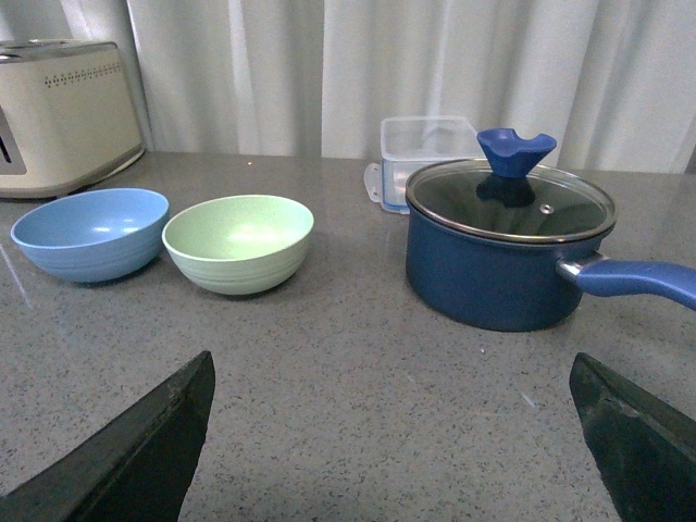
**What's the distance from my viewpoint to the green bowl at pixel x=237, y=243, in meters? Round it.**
0.44 meters

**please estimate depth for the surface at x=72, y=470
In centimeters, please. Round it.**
6 centimeters

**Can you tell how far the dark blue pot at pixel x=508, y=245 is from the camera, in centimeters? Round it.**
30 centimeters

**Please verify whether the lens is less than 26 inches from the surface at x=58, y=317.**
Yes

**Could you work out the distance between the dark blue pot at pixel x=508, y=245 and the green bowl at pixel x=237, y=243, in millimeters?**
267 millimeters

